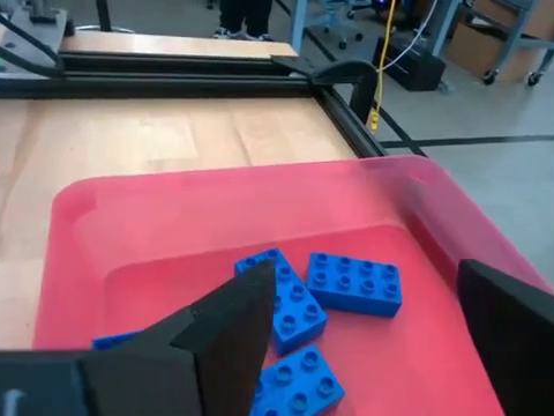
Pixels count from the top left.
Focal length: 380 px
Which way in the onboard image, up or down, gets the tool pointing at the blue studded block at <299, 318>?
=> down
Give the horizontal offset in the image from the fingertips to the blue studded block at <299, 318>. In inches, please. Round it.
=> left by 1
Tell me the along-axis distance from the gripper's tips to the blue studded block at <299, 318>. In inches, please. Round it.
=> 3
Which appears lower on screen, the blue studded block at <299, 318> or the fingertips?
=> the blue studded block at <299, 318>
